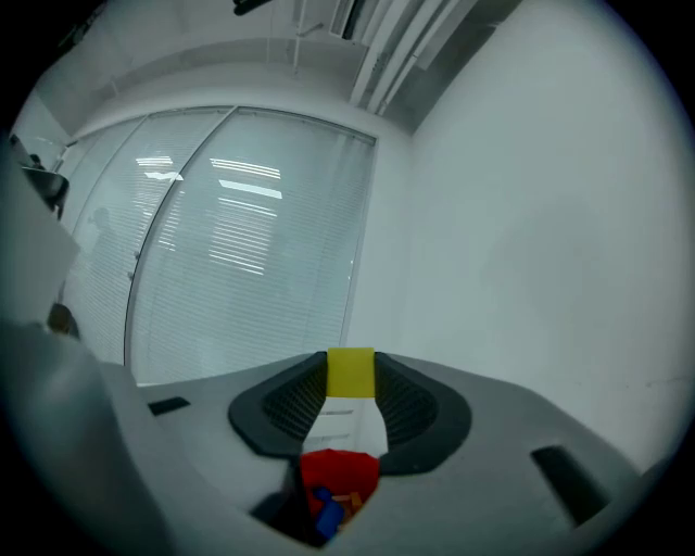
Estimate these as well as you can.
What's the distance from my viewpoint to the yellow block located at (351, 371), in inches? 3.9 inches.
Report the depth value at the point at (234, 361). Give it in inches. 21.8 inches.
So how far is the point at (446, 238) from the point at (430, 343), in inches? 16.5 inches.
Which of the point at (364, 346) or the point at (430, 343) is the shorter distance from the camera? The point at (430, 343).
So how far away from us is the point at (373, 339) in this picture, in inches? 27.4 inches.
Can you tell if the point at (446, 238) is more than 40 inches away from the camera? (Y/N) N.
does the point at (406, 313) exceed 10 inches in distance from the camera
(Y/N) Y.
